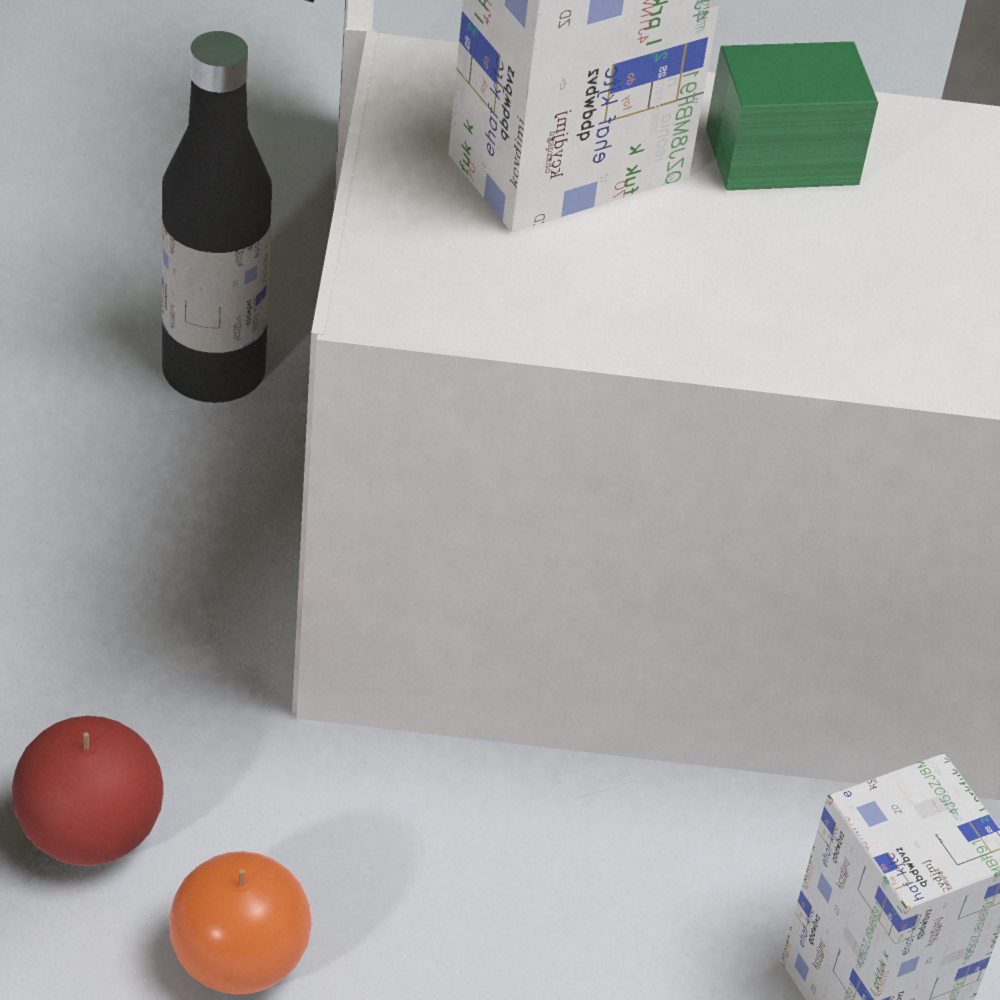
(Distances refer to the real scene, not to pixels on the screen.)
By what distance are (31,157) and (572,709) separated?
0.553 metres

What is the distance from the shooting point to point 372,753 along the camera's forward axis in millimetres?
1450

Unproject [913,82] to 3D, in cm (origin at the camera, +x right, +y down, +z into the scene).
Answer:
(27.6, -27.9, 187.7)

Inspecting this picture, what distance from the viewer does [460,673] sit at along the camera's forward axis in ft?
4.674

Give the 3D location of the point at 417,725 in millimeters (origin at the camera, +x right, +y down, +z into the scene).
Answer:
(-43, 117, 1458)

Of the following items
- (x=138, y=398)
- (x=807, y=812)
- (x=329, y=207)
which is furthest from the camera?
(x=329, y=207)

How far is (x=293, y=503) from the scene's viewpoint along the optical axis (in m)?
1.566

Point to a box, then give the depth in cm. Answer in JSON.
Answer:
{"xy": [791, 115], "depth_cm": 133.1}

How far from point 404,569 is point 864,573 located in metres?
0.223

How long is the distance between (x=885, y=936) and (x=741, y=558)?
195mm

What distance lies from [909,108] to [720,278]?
17.2 centimetres

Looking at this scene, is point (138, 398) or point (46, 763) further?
point (138, 398)

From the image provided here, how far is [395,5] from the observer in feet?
6.186

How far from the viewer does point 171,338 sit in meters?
1.593

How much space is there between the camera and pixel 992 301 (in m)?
1.322

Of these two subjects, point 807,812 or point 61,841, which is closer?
point 61,841

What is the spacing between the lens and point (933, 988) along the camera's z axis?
4.322 ft

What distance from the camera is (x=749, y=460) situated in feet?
4.259
